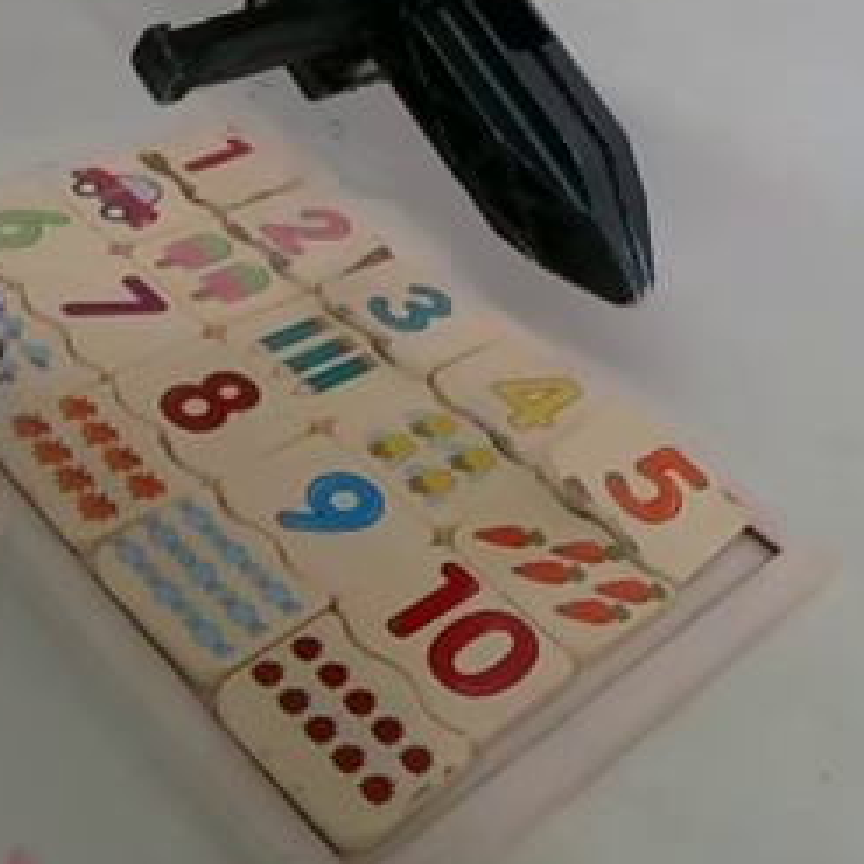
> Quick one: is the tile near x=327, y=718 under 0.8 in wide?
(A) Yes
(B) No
(B)
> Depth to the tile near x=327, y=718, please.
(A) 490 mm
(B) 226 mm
(B)
